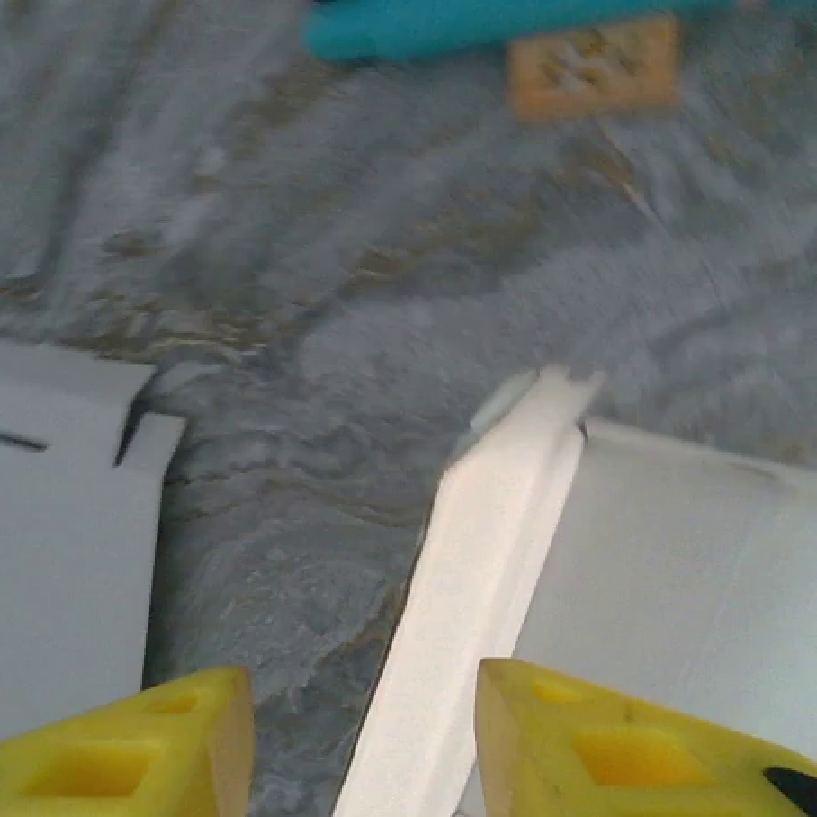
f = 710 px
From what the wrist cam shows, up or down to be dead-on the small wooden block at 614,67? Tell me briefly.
Up, in its own frame.

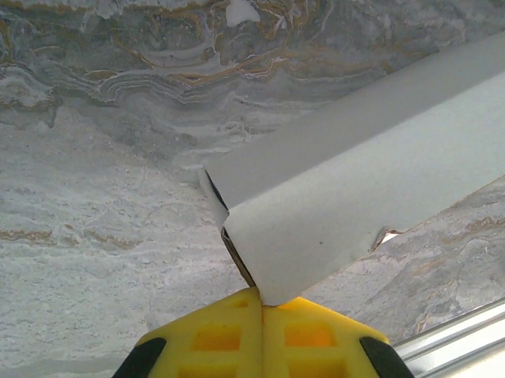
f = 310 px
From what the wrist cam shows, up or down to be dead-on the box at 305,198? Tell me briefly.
Up, in its own frame.

